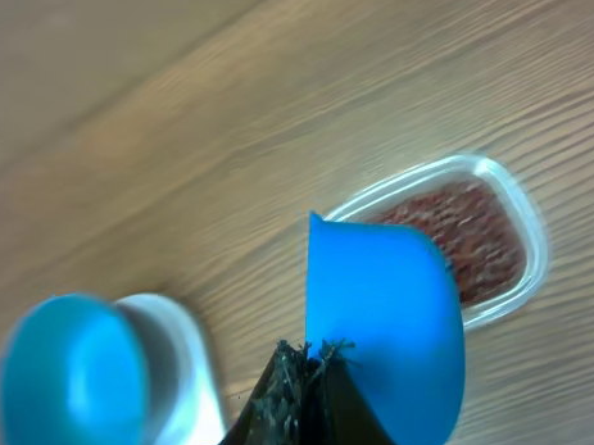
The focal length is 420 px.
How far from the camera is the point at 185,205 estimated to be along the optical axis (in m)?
0.467

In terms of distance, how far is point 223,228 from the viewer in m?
0.443

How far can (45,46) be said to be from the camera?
1.462 feet

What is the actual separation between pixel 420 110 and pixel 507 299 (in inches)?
7.64

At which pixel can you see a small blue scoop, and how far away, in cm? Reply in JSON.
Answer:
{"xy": [384, 325], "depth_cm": 10.7}

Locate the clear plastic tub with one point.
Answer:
[535,264]

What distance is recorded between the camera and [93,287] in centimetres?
49.9

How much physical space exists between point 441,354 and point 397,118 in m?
0.319

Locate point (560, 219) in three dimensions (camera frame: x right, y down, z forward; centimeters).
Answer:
(21.3, -0.2, 32.4)

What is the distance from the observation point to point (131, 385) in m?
0.412

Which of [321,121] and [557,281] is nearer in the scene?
[557,281]

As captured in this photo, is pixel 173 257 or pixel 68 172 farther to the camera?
pixel 68 172

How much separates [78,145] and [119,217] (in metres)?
0.126

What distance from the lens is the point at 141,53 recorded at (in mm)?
492

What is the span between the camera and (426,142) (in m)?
0.375

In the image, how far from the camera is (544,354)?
0.314m

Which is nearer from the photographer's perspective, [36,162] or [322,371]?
[322,371]

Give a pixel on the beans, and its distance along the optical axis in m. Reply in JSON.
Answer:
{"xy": [477, 231], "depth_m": 0.306}

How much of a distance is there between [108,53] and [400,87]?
0.329 metres

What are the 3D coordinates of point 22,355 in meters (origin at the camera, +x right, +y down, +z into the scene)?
(-0.253, 0.123, 0.397)
